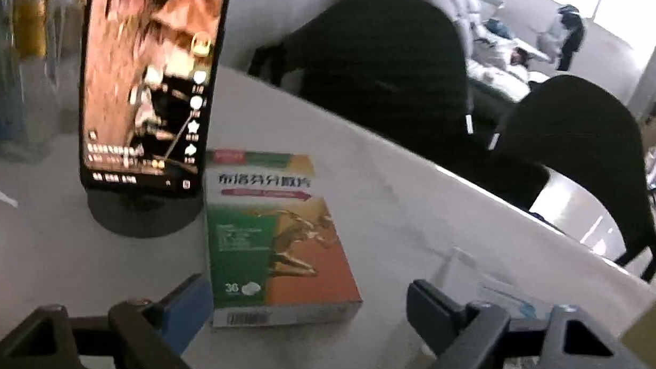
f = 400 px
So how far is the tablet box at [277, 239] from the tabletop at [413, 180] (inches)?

7.2 inches

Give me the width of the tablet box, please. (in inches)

3.3 inches

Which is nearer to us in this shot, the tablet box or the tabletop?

the tablet box

